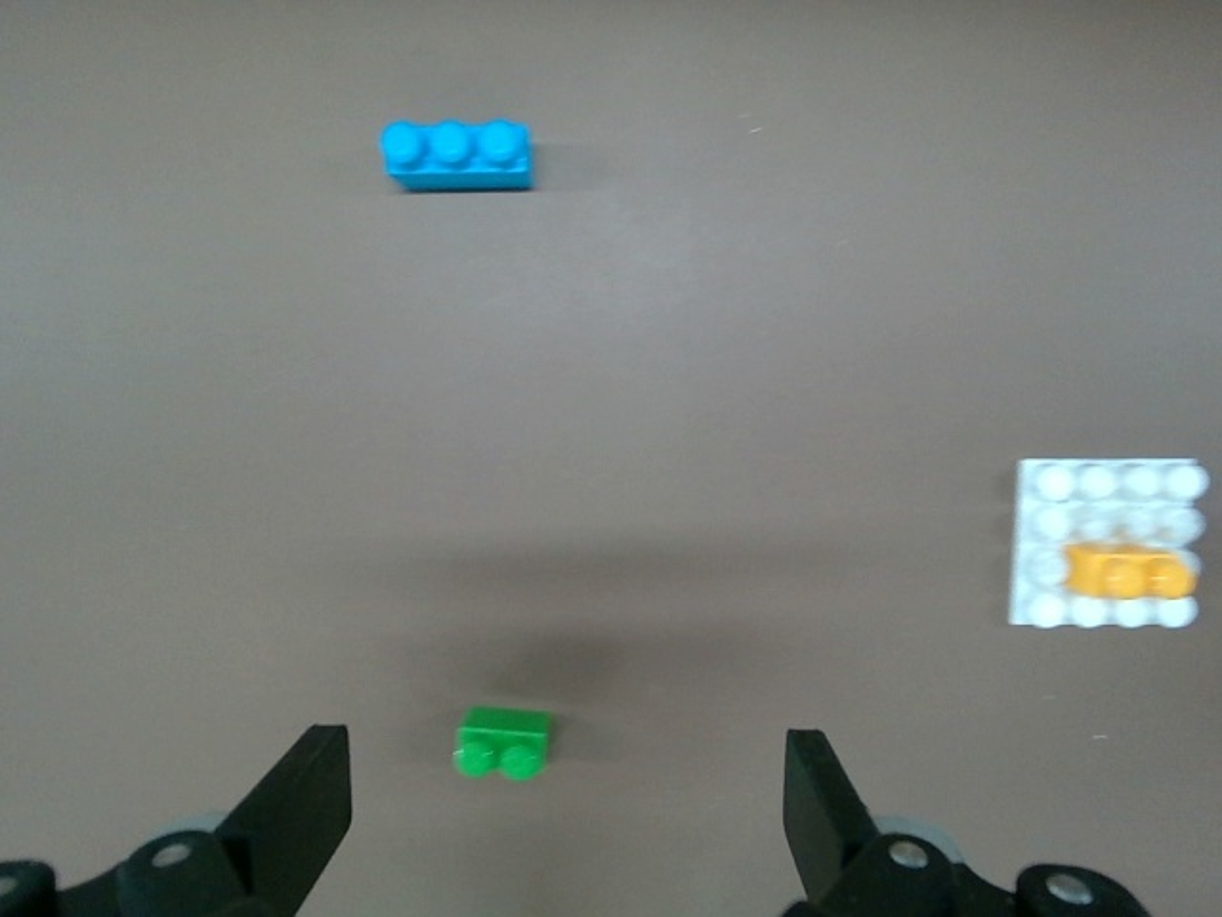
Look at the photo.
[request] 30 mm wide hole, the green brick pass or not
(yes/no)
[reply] no
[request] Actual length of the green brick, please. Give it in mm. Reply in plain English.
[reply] That's around 67 mm.
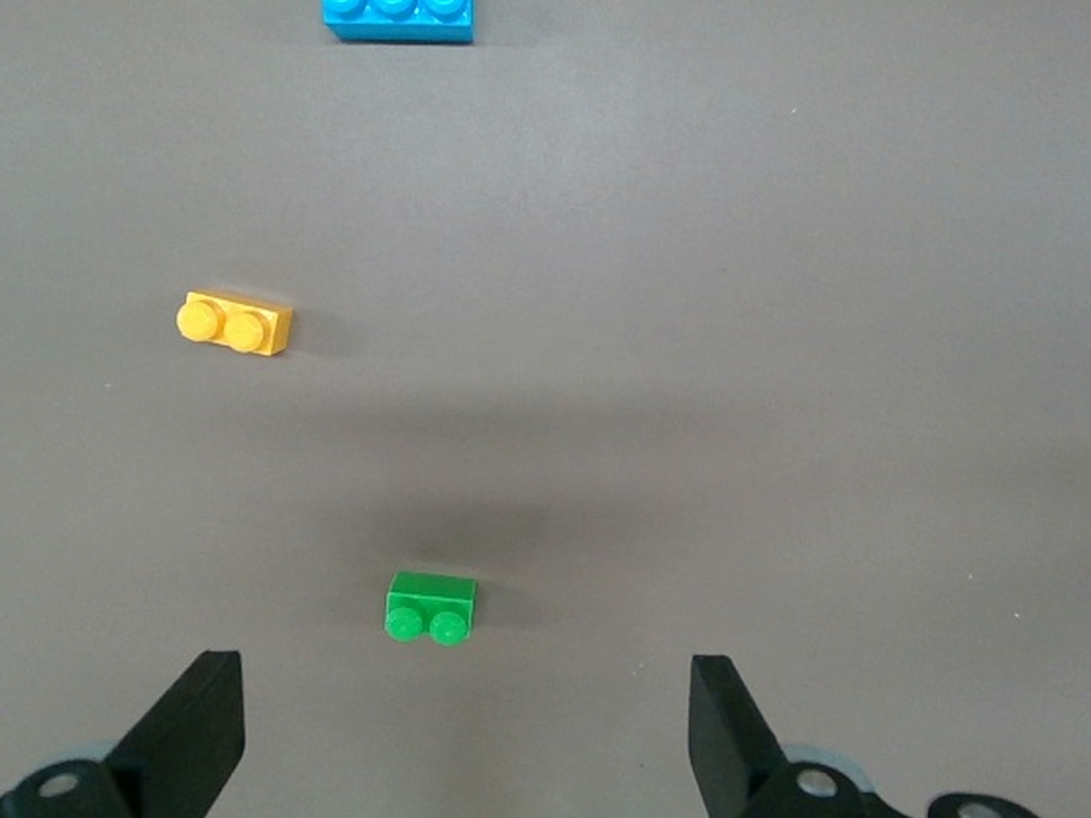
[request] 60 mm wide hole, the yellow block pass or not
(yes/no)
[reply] yes
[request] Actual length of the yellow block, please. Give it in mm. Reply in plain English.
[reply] That's around 74 mm.
